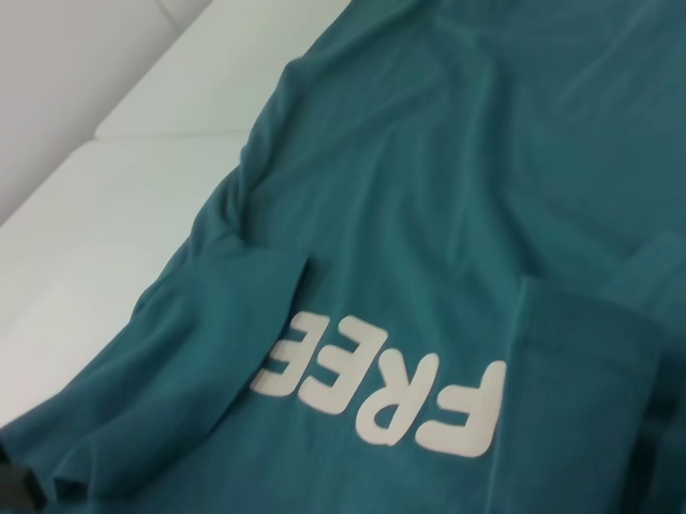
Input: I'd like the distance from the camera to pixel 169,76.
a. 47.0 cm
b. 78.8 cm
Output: b.
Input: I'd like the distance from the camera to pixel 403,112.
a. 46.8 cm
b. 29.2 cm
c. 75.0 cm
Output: a.
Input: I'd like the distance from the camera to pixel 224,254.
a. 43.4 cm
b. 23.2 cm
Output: a.
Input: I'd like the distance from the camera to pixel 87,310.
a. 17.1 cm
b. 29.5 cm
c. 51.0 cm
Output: c.
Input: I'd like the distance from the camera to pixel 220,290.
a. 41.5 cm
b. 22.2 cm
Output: a.
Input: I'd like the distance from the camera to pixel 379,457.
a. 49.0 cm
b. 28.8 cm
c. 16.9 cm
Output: b.
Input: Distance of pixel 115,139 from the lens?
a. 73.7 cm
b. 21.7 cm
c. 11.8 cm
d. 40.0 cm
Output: a.
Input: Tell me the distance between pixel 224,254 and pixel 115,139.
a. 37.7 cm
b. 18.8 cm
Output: a.
